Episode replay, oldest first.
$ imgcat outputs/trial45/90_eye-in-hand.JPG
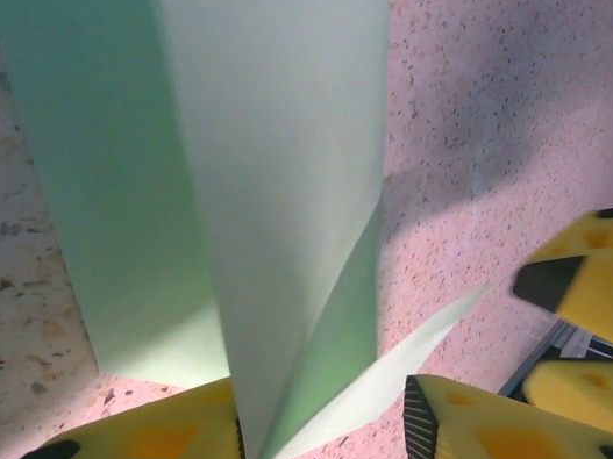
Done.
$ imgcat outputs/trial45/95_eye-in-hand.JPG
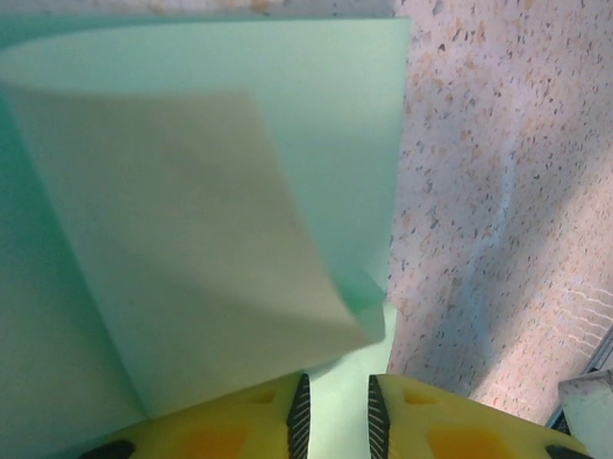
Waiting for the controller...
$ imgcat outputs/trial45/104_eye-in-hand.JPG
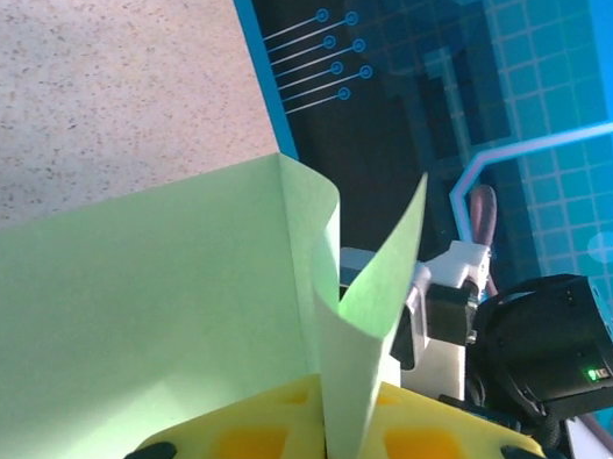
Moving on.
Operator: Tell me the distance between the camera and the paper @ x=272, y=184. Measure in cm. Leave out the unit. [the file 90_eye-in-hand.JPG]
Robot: 11
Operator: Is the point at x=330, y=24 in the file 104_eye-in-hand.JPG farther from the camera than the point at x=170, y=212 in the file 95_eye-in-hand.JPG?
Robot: yep
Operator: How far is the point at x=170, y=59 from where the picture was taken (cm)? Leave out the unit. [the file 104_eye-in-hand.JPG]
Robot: 46
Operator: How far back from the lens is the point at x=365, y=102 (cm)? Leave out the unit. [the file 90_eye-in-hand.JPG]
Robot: 13
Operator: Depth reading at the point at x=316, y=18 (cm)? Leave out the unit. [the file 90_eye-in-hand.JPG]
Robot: 11
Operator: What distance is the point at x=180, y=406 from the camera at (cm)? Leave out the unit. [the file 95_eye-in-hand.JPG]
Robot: 7
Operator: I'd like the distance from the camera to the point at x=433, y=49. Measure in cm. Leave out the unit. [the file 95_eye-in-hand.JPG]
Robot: 9
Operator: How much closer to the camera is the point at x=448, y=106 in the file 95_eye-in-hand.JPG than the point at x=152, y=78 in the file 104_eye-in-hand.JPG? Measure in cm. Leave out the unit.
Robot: 33
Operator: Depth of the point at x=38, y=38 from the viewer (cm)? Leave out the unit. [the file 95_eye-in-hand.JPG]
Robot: 5
